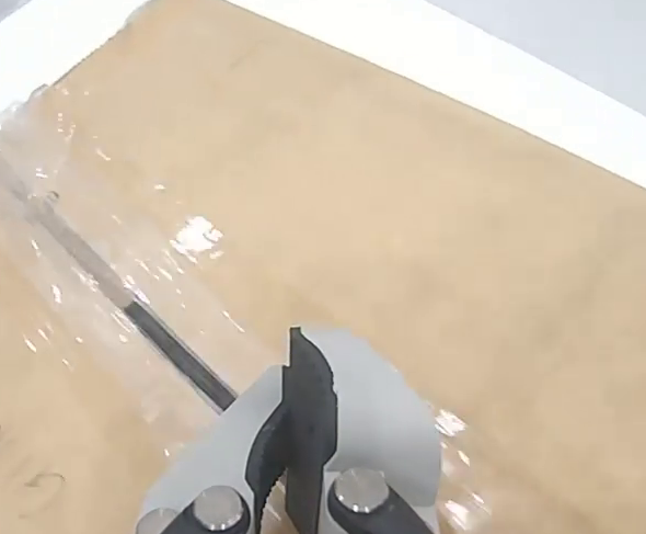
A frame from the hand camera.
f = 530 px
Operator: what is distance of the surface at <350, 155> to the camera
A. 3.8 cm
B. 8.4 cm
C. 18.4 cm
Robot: C
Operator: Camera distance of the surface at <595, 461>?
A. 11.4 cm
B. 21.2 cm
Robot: A
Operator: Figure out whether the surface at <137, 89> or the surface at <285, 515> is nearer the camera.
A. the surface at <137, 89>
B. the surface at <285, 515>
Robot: B
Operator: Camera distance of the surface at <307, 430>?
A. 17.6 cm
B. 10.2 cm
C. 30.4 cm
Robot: B
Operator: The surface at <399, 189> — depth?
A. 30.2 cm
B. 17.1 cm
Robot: B
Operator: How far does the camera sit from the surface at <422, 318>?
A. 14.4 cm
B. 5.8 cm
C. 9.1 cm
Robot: A
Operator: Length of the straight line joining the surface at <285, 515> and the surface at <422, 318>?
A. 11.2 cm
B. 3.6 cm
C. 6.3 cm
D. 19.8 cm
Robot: C
